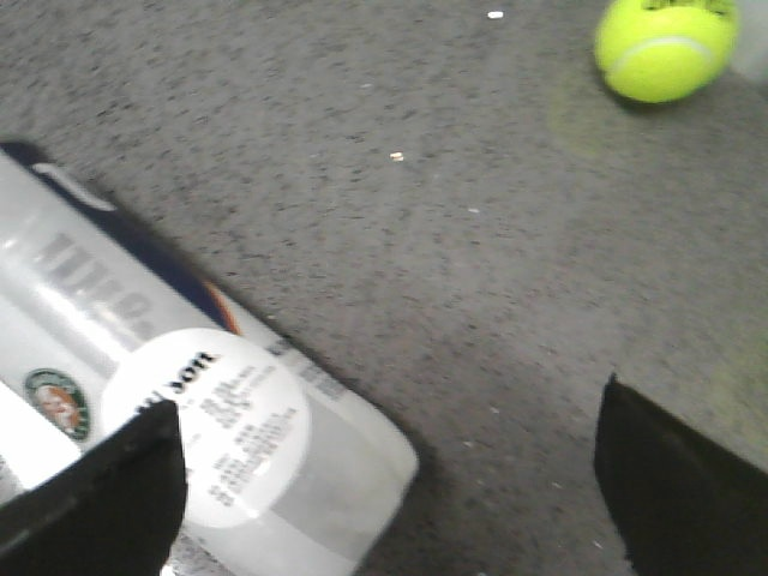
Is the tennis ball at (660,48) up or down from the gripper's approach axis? Move the gripper up.
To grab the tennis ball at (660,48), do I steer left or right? That's right.
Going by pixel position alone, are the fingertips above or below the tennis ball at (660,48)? The fingertips appear below the tennis ball at (660,48) in the image.
